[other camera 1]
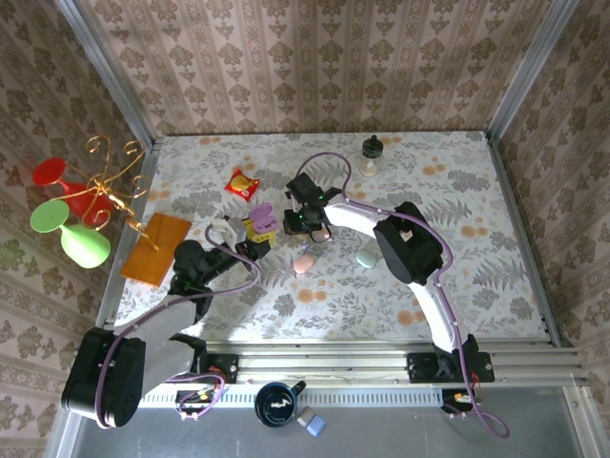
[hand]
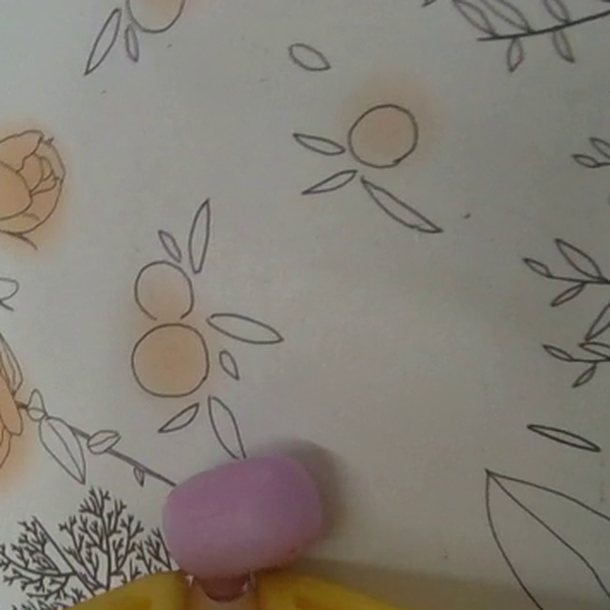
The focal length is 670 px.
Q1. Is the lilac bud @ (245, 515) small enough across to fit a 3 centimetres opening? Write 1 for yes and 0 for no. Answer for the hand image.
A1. 1

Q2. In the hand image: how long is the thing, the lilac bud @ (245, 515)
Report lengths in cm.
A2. 2.3 centimetres

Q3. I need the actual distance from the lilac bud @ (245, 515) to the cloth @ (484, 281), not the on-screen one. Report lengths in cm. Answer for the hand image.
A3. 4.2 centimetres

